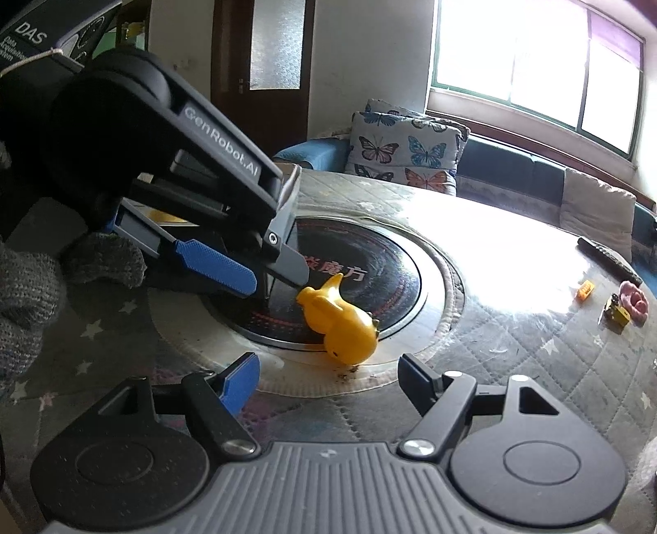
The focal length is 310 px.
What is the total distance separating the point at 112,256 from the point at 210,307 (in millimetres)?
157

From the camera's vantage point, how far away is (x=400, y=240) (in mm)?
361

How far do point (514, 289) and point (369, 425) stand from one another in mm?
232

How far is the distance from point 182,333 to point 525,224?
552 millimetres

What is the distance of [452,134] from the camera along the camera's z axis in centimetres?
132.7

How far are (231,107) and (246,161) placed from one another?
251.7 cm

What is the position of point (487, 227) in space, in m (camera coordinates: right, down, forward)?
(0.248, -0.087, 0.422)

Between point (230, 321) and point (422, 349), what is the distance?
0.487 ft

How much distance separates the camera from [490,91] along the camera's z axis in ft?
5.990

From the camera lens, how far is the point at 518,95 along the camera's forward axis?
5.723ft

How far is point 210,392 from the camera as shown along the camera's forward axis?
79 millimetres

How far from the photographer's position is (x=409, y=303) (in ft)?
0.870

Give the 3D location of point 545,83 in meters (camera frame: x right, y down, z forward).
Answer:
(1.759, -1.624, 1.586)

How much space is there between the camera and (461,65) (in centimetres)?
179.7

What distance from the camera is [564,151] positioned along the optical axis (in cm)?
168.3

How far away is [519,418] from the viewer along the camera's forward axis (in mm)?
60

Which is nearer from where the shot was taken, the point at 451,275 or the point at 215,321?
the point at 215,321

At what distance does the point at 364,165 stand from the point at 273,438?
1.496 meters

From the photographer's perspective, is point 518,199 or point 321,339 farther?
point 518,199

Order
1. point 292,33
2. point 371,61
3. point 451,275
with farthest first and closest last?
point 292,33 > point 371,61 > point 451,275

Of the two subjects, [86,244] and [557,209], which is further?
[557,209]

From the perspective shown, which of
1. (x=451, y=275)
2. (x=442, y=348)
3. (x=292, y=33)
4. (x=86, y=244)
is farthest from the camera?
(x=292, y=33)

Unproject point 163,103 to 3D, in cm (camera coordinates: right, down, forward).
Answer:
(-4.4, -4.9, 6.3)
